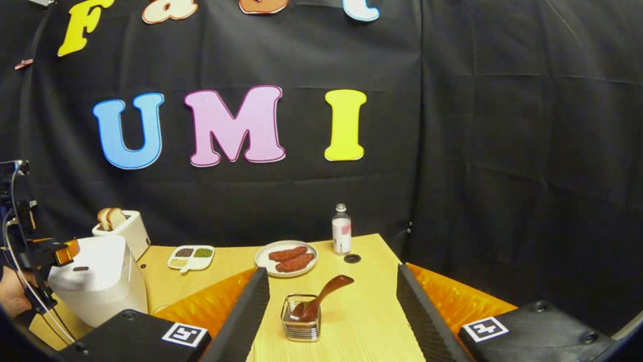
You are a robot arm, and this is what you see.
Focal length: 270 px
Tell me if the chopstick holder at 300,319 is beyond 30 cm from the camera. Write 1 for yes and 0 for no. 1
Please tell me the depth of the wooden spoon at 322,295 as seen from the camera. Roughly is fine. Approx. 47 cm
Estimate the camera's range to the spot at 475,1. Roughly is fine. Approx. 67 cm
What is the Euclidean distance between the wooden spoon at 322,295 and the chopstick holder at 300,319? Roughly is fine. Approx. 8 cm
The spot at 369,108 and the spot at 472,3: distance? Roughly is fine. Approx. 72 cm
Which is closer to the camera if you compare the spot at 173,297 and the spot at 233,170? The spot at 173,297
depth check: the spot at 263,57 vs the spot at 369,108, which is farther The spot at 369,108
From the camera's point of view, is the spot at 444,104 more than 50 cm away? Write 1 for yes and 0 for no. 1
